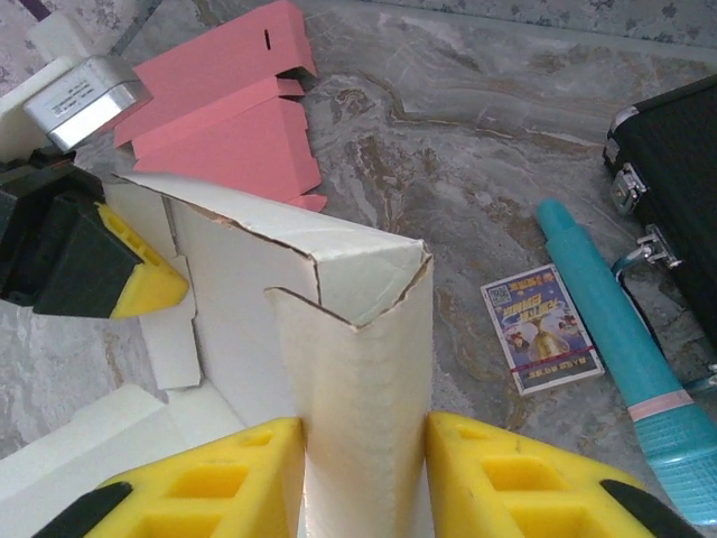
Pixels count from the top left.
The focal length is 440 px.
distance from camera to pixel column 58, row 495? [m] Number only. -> 0.220
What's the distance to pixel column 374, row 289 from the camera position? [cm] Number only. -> 8.0
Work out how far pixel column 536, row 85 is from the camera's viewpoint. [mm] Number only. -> 426
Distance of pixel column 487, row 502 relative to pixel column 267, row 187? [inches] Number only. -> 17.3
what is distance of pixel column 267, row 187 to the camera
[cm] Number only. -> 46.6
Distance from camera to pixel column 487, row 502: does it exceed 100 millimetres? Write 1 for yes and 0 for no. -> 0
